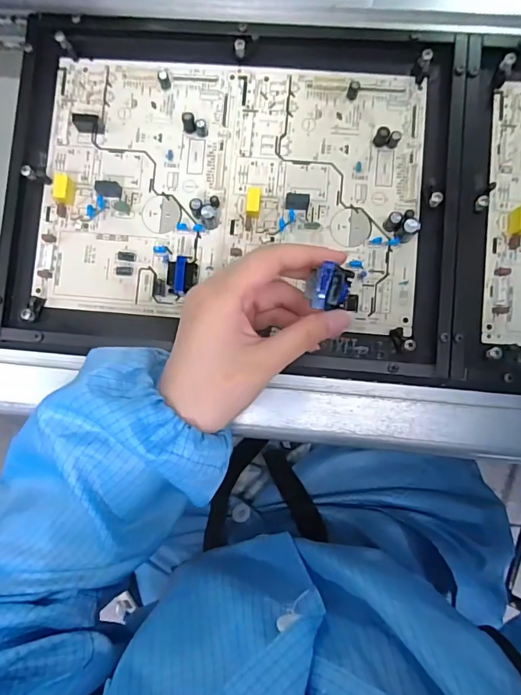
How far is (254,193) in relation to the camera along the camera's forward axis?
33.0cm

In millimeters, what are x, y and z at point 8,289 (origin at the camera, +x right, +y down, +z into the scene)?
(-193, -44, 333)

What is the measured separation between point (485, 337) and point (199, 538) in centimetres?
32.8

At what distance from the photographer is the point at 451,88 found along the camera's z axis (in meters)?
0.345

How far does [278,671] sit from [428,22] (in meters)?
0.427

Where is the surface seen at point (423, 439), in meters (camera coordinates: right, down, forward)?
(0.114, 0.065, 0.324)

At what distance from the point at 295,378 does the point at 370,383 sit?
56mm

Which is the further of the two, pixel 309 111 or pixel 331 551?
pixel 309 111

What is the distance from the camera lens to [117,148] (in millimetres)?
349

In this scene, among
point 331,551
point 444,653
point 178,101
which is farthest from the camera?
point 178,101

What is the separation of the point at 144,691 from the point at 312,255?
0.780 feet

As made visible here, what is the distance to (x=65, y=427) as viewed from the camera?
9.72 inches

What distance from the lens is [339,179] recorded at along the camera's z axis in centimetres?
34.8

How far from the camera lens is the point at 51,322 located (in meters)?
0.335

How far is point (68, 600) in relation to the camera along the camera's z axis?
0.271m

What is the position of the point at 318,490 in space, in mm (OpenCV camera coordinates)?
(61, 152, 481)

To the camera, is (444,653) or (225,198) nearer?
(444,653)

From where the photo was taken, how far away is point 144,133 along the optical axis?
1.146 feet

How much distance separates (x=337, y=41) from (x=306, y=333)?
252 millimetres

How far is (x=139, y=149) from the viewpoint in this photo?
349 mm

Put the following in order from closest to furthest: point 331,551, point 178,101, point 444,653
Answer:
point 444,653, point 331,551, point 178,101

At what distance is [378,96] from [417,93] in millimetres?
29

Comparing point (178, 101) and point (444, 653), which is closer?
point (444, 653)
